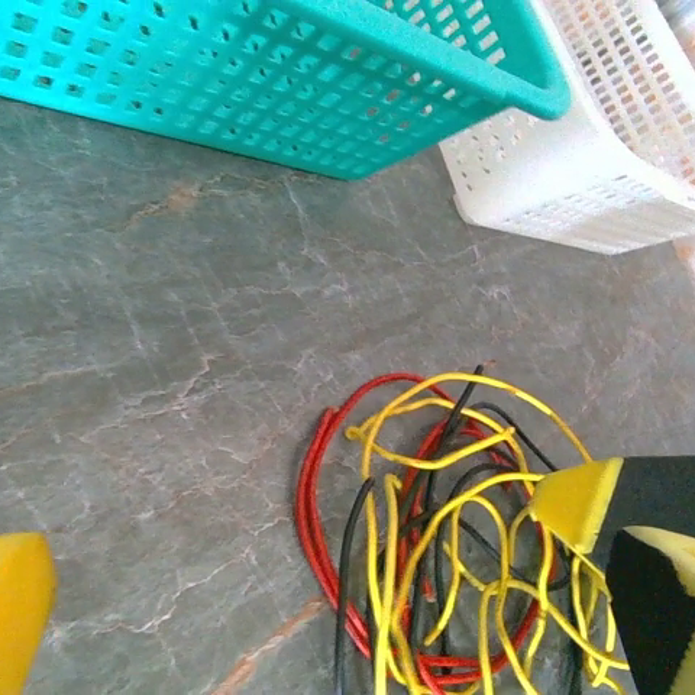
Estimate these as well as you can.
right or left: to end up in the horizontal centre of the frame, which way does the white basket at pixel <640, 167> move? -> Left
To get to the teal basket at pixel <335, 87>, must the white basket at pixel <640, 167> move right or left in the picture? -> Left
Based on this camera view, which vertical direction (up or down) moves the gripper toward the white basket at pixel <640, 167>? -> Up
